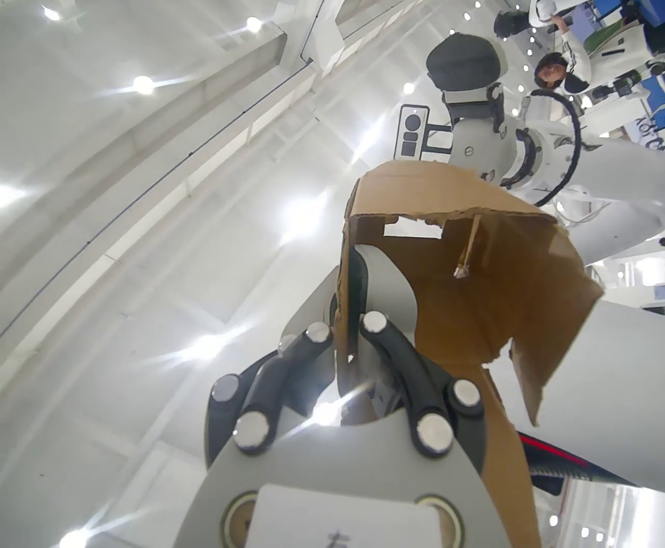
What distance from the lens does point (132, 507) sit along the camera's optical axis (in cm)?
268.9

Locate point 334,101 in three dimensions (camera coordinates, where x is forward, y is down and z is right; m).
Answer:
(4.411, -2.824, -0.145)

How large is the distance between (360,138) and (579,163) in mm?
4631

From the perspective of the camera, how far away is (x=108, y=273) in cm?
321.6

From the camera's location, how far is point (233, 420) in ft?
0.206

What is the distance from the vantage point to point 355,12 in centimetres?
448.1

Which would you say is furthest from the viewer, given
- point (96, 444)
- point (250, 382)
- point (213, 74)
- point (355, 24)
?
point (355, 24)

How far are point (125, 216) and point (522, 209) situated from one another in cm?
417.3

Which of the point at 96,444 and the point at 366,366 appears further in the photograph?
the point at 96,444

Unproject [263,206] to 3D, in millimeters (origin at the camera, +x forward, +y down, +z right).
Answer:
(3928, -837, -1243)

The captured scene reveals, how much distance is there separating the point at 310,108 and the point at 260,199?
191.2 centimetres

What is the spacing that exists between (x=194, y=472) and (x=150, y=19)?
6.051m

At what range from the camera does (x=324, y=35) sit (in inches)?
150.82

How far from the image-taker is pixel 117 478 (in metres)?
2.749

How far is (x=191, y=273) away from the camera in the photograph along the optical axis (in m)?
3.521

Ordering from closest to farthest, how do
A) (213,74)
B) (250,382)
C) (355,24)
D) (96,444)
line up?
(250,382), (96,444), (213,74), (355,24)

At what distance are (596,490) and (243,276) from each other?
6.100 meters

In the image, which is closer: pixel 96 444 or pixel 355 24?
pixel 96 444

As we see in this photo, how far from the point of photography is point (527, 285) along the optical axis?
129mm

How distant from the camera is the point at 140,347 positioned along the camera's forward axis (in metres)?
3.168

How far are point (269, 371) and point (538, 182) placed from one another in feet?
1.073

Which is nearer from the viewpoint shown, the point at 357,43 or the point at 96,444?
the point at 96,444

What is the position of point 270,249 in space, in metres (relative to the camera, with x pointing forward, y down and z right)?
(3.837, -0.155, -1.095)
